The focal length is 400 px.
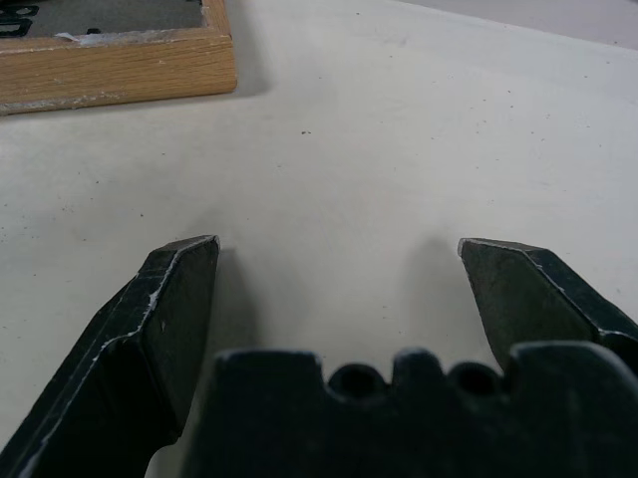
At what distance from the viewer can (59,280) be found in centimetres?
10.0

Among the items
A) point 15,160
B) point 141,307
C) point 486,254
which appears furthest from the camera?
point 15,160

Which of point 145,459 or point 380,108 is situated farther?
point 380,108

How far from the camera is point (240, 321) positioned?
0.10m

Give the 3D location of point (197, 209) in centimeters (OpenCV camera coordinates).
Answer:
(-3.5, -0.9, 11.8)

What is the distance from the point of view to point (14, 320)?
0.09 metres

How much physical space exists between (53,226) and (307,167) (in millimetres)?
78

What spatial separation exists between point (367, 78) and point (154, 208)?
0.11 metres

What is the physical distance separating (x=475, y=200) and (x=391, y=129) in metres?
0.04

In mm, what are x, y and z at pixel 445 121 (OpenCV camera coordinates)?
(52, -46, 154)

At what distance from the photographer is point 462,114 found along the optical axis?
0.519 ft

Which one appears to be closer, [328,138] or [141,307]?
[141,307]

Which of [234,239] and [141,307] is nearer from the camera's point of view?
[141,307]

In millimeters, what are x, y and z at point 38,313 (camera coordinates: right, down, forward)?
(-66, 18, 94)

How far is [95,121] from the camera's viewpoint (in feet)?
0.46

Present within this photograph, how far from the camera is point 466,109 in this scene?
0.16 meters

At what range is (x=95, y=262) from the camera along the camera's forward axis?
0.10m

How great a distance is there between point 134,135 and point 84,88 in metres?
0.03

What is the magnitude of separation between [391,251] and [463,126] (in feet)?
0.24

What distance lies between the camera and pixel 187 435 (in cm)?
7.6

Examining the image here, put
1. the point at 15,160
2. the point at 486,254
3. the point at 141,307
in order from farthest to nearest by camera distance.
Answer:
1. the point at 15,160
2. the point at 486,254
3. the point at 141,307

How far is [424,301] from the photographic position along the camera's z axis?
0.335 feet

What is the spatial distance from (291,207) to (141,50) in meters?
0.08
